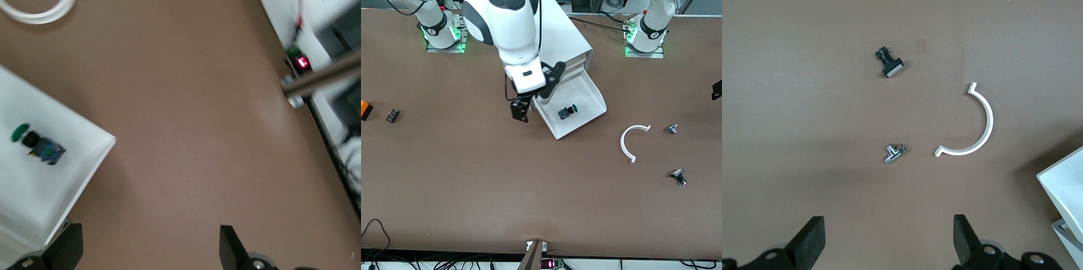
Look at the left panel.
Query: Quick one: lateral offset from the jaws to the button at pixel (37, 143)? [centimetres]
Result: 20.2 centimetres to the left.
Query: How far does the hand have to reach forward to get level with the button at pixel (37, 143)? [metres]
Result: 0.224 metres.
